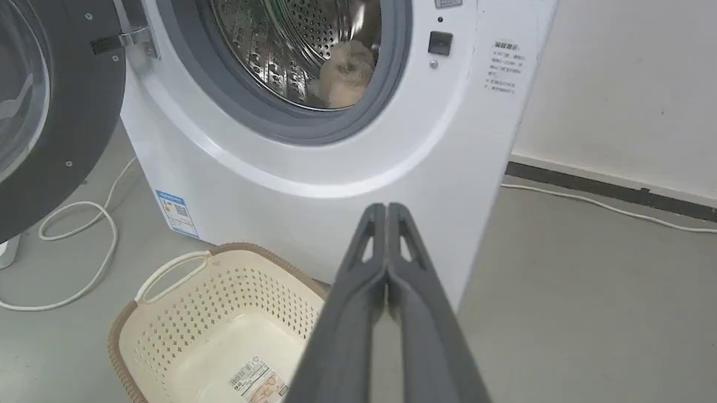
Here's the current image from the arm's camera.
Question: How far back from the lens is the point at column 673, row 150?
(A) 784 millimetres (B) 1680 millimetres
Answer: A

Question: camera to the point at column 272, row 331 longer than camera to the point at column 244, row 109?
(A) Yes (B) No
Answer: A

Question: How much distance separates the camera from the point at column 133, row 211?
(A) 884 millimetres (B) 1925 millimetres
Answer: A

Question: The point at column 681, row 60 is how far from the point at column 70, row 42?
(A) 1045 millimetres (B) 1760 millimetres (C) 2964 millimetres
Answer: A

Question: How far is the point at column 698, row 308 from me, looking through this camera?
(A) 2359 millimetres (B) 353 millimetres (C) 665 millimetres (D) 1252 millimetres
Answer: C

Question: quick q: the point at column 70, row 42 under 200 millimetres from the cam?
(A) No (B) Yes
Answer: A

